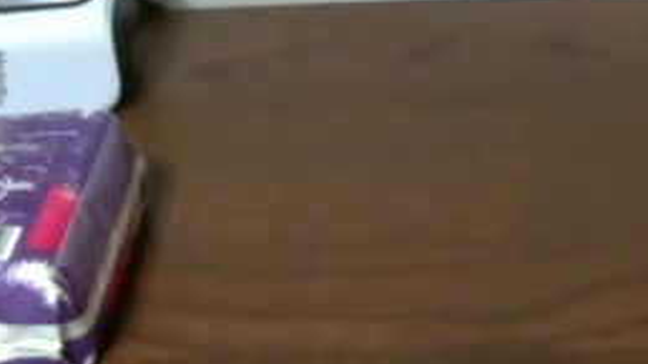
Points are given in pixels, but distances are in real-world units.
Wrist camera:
How far would I have to move to get from pixel (375, 299) to pixel (438, 111) in a straight line?
Answer:
0.158 m
What's the depth to pixel (345, 279)?
Answer:
0.358 m
Please determine whether pixel (375, 299) is closer to the camera than pixel (621, 106). Reply YES or NO.
Answer:
YES
Need depth of pixel (388, 302) from the camera.
Answer:
0.344 m
What's the distance from my viewpoint to pixel (438, 111)?
Answer:
0.467 m
Less than 0.2 m between the lens and pixel (360, 269)? Reply YES or NO.
Answer:
NO
